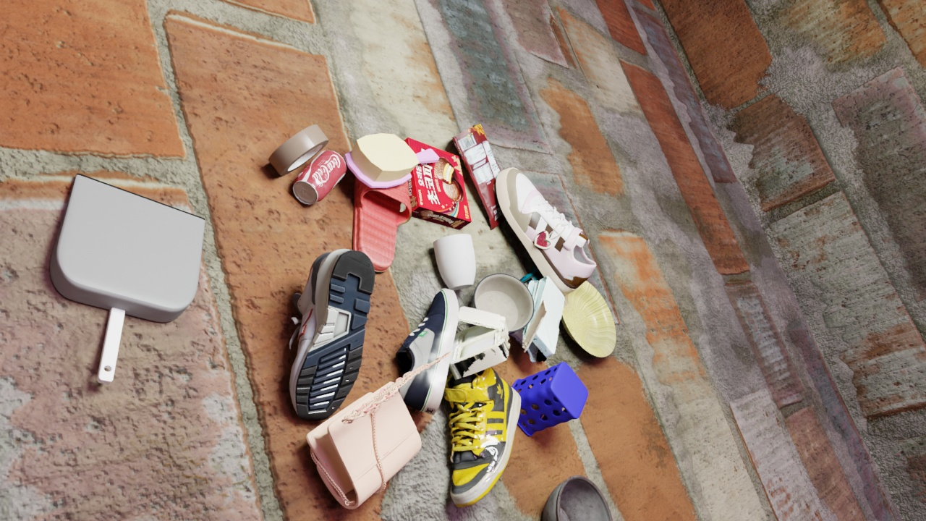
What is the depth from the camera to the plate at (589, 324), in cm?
143.8
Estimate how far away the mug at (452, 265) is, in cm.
121.8
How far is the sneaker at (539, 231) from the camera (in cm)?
136.5
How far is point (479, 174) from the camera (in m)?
1.368
